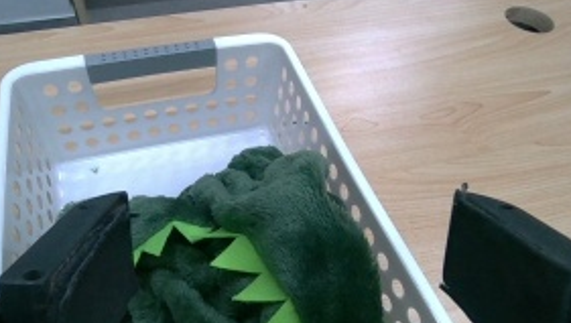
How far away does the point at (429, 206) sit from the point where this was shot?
310 millimeters

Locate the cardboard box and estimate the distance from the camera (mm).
I can't find the cardboard box in this picture.

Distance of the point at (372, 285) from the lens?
146 millimeters

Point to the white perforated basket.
(41, 133)

